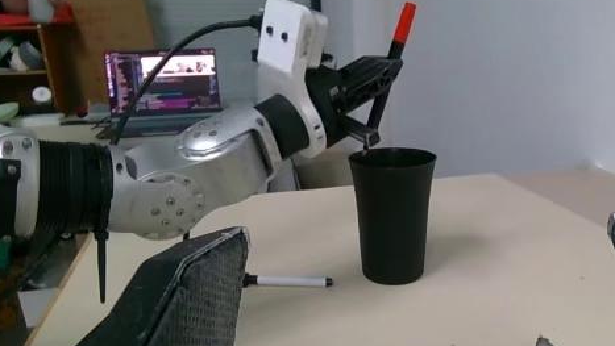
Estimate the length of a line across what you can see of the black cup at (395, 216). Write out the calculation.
True span ≈ 6.6 cm
Opposite edges: (357, 216), (428, 216)
Span in the image = 428 − 357 = 71 px
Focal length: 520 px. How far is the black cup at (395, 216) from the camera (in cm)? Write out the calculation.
Distance = focal length × true span ÷ span in the image = 520 × 6.6 ÷ 71 = 48.3 cm
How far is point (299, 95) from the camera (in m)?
0.382
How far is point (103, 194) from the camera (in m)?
0.323
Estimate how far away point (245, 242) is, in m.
0.099
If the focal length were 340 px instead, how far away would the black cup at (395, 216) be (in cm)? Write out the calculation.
Distance = focal length × true span ÷ span in the image = 340 × 6.6 ÷ 71 = 31.6 cm
